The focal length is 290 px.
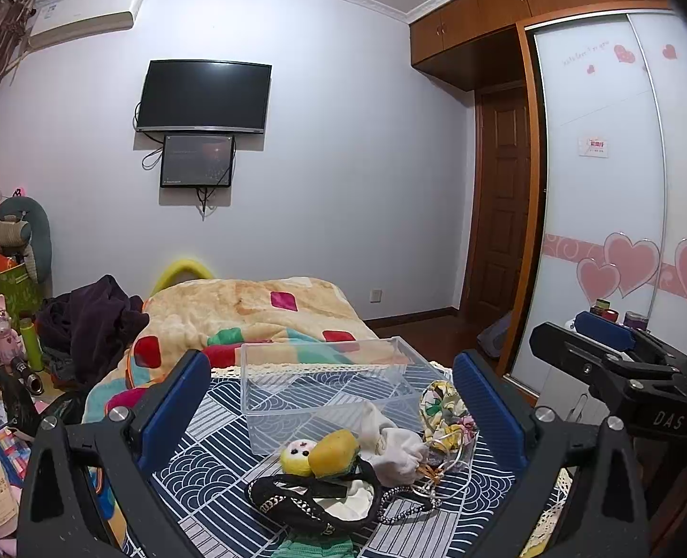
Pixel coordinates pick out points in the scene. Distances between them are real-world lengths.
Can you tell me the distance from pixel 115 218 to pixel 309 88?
4.476 feet

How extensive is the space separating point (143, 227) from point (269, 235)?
0.741m

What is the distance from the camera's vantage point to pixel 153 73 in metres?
1.026

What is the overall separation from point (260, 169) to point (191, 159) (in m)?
0.403

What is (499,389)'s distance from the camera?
0.277 feet

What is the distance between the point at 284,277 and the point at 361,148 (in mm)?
964

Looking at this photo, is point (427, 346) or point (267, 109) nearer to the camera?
point (267, 109)

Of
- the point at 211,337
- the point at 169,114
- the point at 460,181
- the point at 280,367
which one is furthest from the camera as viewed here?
the point at 460,181

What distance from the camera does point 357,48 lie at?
1.553 meters

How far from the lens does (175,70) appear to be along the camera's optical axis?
3.537 feet

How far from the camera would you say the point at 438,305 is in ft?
8.011

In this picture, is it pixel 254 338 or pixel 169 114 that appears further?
pixel 169 114

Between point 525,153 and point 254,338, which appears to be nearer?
point 254,338

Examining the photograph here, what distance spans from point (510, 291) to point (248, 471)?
216.5 centimetres

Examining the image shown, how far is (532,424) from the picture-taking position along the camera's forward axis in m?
0.065

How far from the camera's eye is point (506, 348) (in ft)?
4.356

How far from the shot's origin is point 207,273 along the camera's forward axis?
4.955ft

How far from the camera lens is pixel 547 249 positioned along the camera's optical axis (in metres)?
1.138

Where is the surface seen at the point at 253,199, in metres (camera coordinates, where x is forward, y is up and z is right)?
(1.552, 0.449, -0.506)

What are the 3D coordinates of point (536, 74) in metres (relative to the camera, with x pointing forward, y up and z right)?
(0.953, 1.010, 0.990)

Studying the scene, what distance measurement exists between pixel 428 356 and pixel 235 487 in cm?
173.1

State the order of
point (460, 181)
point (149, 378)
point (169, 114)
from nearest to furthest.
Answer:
1. point (149, 378)
2. point (169, 114)
3. point (460, 181)

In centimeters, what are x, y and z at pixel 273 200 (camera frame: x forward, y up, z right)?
(160.5, 44.9, -40.1)
